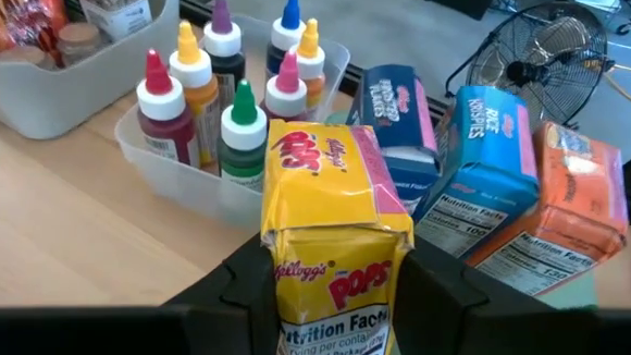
Which sits further from the lens, the yellow cereal carton at <331, 210> or the surface at <140, 133>?
a) the surface at <140, 133>
b) the yellow cereal carton at <331, 210>
Answer: a)
How far is the yellow cereal carton at <331, 210> located from the surface at <162, 162>?
a) 0.08 metres
b) 0.04 metres
c) 0.17 metres
Answer: c)
Compare the depth of the surface at <510, 277> and the surface at <574, 100>. Which is farther?
a) the surface at <510, 277>
b) the surface at <574, 100>
Answer: b)
Can you tell if the surface at <407, 23> is more than 5 metres away from the camera?
a) Yes
b) No
Answer: b)
distance camera the surface at <203, 121>
a) 0.98 metres
b) 0.62 metres
c) 0.26 metres
d) 0.40 metres
Answer: c)
